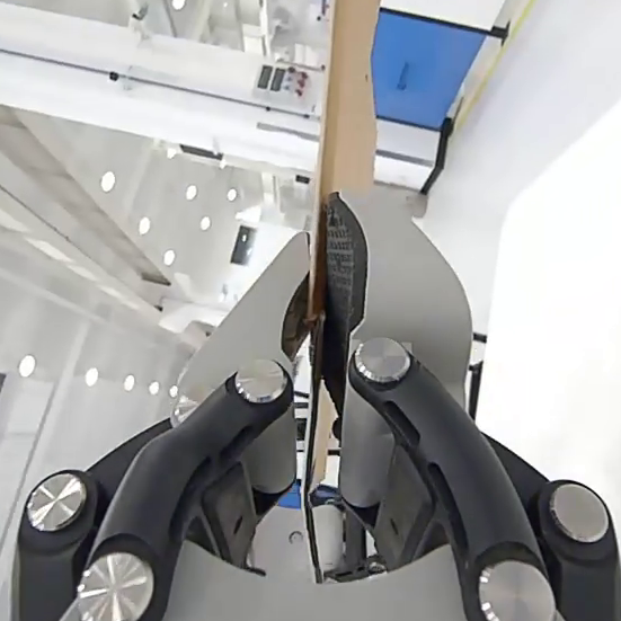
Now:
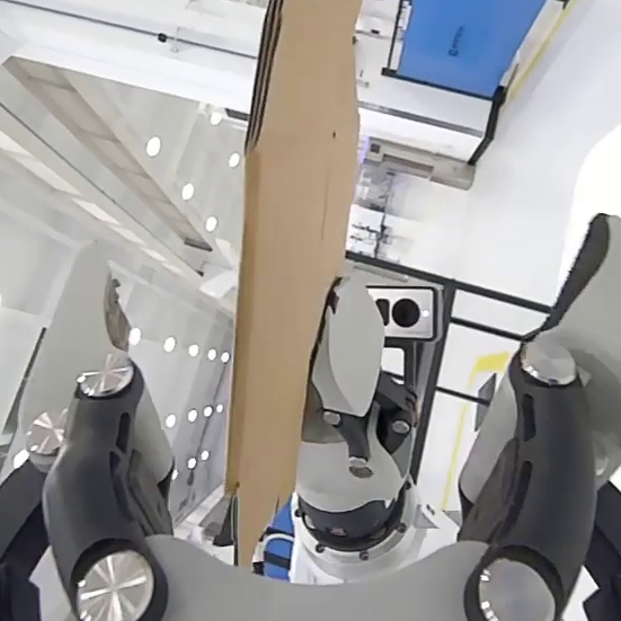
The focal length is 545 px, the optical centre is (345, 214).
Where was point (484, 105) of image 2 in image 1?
[433, 136]
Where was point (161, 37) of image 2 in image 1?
[113, 75]
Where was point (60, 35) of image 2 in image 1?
[7, 75]
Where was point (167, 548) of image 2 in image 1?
on the gripper
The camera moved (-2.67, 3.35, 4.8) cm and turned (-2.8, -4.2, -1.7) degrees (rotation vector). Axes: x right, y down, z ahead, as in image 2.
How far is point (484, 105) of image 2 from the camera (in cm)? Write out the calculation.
Same point in image 1: (433, 136)
Lens distortion: small
Without the rotation = (433, 136) rotated by (2.8, 4.2, 1.7) degrees = (478, 111)
Parallax in x = 478 - 484 = -6 px, too small to triangulate
Depth by eye ≈ 410.0 cm
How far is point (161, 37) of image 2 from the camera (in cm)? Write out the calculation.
Same point in image 1: (113, 75)
Lens distortion: small
Without the rotation = (113, 75) rotated by (2.8, 4.2, 1.7) degrees = (161, 44)
Parallax in y = 44 - 37 = 7 px, too small to triangulate
Depth by eye ≈ 329.4 cm
